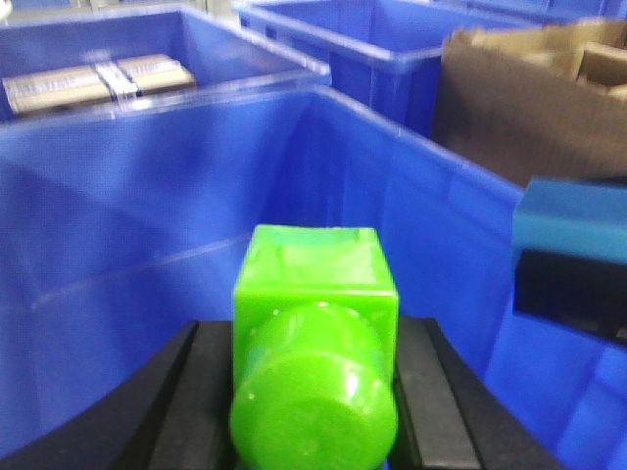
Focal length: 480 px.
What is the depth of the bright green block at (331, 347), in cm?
9.1
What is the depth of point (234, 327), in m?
0.10
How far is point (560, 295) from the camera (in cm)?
19.4
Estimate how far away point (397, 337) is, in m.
0.10
